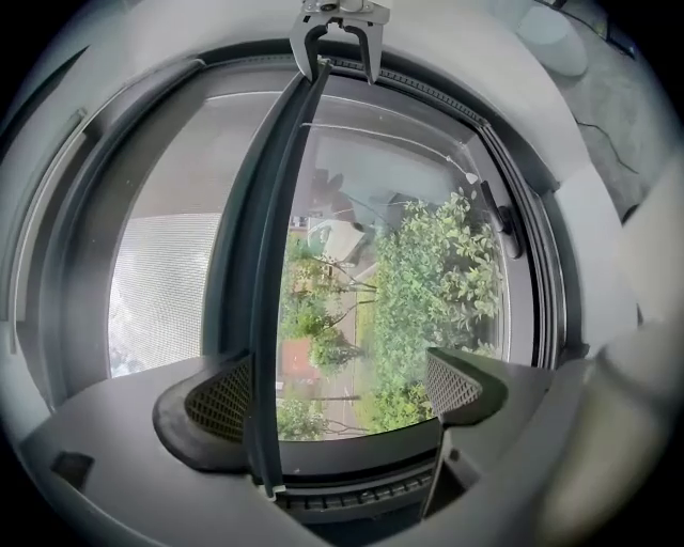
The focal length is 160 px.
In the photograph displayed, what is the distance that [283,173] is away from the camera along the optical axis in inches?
3.67

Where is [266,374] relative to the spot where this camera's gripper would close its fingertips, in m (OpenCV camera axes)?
(-0.047, -0.003, -0.041)

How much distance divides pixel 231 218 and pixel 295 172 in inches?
2.09

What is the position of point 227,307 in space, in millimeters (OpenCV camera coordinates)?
(-56, 16, 67)

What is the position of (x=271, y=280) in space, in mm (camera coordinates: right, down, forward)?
(-38, 4, 81)

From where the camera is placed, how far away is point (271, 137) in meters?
0.091

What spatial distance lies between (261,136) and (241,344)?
5.28 inches

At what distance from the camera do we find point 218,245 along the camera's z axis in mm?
69

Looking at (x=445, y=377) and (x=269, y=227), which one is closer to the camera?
(x=445, y=377)

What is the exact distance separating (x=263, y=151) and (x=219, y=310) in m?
0.103

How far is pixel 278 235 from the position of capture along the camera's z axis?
0.286 ft

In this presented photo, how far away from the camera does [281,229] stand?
89 mm

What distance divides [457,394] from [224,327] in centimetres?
10.6

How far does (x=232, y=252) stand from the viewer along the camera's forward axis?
0.236ft

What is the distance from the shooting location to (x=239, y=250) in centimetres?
7.4

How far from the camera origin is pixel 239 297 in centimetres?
7.1

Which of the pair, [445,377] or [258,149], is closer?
[445,377]

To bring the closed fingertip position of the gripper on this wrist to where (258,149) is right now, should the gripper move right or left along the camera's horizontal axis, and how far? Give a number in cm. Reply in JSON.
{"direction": "left", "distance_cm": 6.6}

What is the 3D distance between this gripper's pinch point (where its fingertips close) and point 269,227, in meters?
0.097

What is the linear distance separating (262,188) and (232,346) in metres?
0.089

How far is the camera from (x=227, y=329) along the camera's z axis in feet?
0.214

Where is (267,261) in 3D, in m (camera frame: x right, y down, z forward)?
(-0.041, -0.007, 0.081)
